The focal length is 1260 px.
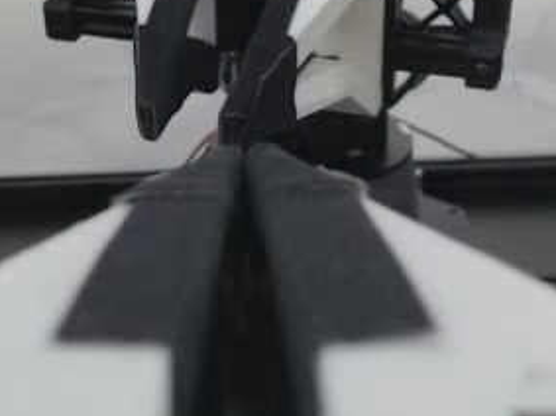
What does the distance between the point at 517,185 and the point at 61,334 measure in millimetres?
772

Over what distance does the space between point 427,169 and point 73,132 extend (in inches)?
9.72

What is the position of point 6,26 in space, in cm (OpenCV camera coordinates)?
(-18.1, -12.1, 82.8)

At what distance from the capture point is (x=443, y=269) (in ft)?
0.273

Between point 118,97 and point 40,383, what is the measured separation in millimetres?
814

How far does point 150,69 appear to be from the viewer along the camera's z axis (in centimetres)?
26.4

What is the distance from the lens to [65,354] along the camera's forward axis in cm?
7.0

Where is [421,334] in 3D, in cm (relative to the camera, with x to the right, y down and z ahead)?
(0.8, 0.7, 7.2)

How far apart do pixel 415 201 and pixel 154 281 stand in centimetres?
62.8

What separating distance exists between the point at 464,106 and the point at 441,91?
21 mm

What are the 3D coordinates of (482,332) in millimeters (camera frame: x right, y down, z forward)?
(12, 7, 73)

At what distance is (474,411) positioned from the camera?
6.5cm

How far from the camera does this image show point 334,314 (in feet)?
0.249

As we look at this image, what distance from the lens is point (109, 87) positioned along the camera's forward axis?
0.865 meters

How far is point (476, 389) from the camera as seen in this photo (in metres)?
0.066

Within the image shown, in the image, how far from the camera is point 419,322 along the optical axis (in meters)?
0.074

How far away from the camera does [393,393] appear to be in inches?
2.60
